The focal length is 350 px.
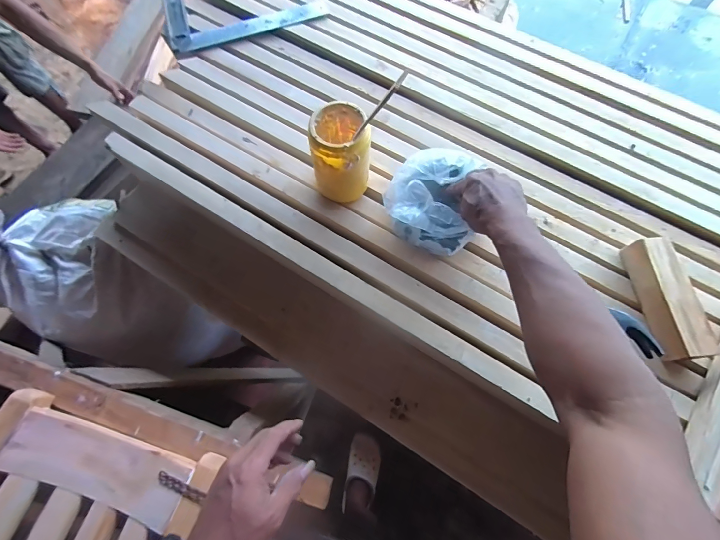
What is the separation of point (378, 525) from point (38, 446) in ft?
3.298

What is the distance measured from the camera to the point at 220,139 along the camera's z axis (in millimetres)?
650

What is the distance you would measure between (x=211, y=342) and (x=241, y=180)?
0.717 m

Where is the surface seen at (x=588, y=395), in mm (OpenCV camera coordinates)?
(197, 107, 296)

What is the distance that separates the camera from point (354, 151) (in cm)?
50.3

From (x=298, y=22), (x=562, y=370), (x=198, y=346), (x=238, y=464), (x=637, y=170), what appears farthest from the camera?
(x=198, y=346)

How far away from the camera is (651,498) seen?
210 mm

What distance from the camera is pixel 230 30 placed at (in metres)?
0.732

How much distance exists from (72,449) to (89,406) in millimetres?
68

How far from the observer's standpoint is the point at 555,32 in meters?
2.126

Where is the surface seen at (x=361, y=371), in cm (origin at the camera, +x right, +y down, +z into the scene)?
(0.3, 18.7, 63.9)

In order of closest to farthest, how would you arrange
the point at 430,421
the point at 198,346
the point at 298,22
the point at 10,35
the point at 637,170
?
the point at 430,421 → the point at 637,170 → the point at 298,22 → the point at 198,346 → the point at 10,35

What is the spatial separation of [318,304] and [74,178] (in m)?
1.148

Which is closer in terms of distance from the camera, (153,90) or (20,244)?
(153,90)

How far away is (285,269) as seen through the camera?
0.674m

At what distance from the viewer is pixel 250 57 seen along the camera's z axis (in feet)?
2.398

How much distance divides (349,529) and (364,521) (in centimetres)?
5.4

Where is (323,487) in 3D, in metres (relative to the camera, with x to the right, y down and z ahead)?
(-0.058, 0.345, 0.547)

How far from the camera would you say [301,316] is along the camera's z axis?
0.665m

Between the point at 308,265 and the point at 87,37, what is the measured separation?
2565mm

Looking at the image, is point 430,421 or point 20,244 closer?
point 430,421

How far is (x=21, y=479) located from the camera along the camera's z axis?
1.749ft

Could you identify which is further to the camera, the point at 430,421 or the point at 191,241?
the point at 191,241
